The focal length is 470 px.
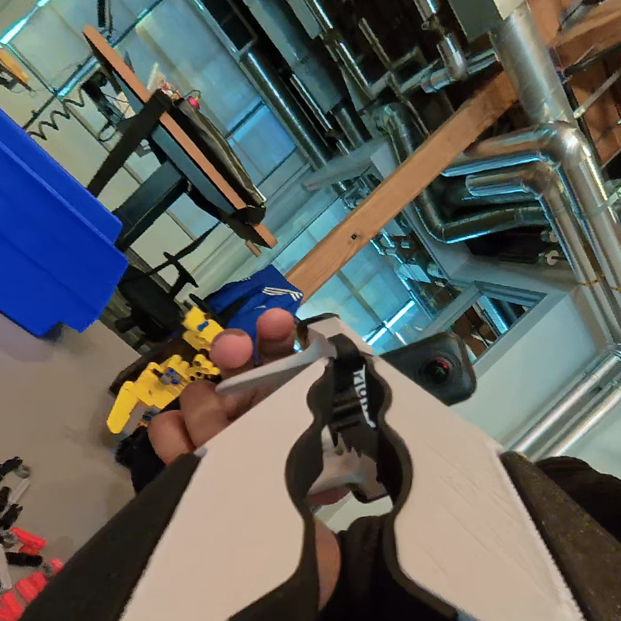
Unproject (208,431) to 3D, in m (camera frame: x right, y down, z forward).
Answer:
(-0.050, 0.063, 0.234)

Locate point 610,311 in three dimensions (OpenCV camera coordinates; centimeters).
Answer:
(192.6, 3.2, 291.6)

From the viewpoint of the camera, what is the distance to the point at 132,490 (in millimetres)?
327

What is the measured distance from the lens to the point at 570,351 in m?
3.242

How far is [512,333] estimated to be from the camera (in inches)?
129.94

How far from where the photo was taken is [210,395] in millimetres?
241

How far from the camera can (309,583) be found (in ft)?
0.212

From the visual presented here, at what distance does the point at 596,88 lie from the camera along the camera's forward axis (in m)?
3.124

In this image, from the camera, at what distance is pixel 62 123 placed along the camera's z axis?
18.600 feet

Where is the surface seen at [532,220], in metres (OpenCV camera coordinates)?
(1.594, -0.593, 3.432)

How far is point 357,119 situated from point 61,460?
18.312ft

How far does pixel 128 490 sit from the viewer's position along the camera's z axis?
1.059 ft

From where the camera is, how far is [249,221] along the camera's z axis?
1681 mm
